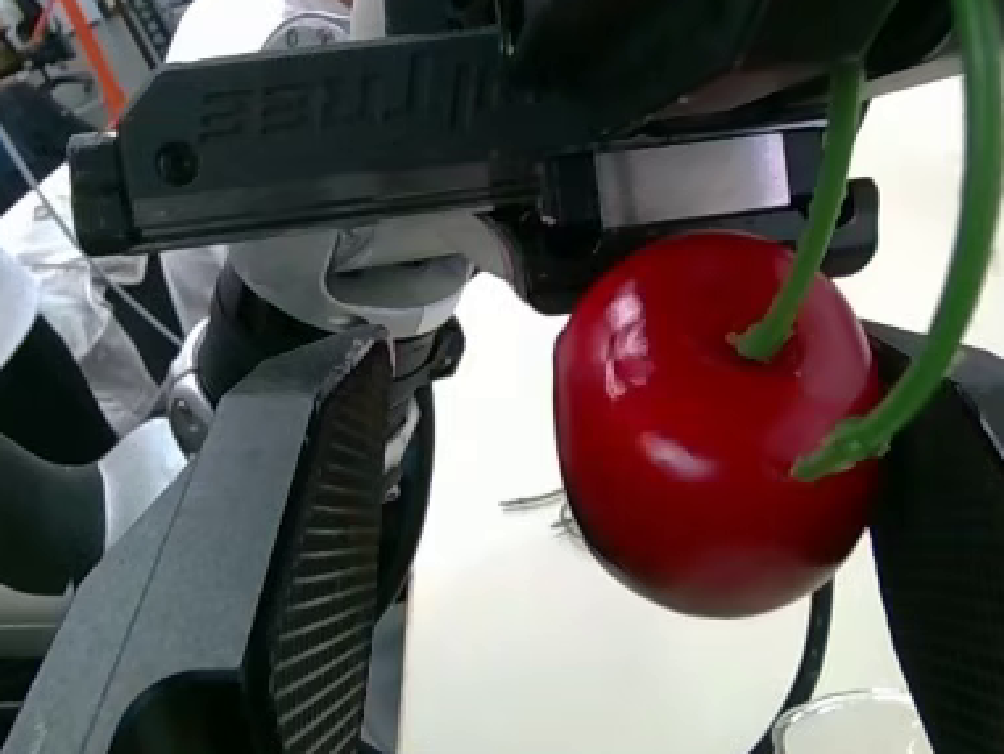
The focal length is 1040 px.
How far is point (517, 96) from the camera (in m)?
0.100
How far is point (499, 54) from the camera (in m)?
0.100
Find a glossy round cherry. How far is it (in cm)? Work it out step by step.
Location: (691, 417)
Edge pixels: (718, 233), (718, 615)
Apparent size = 615 - 233 = 382 px
Actual size ≈ 3.1 cm
Distance = focal length × actual size / apparent size = 1040 × 3.1 / 382 = 8.4 cm
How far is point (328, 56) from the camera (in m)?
0.100
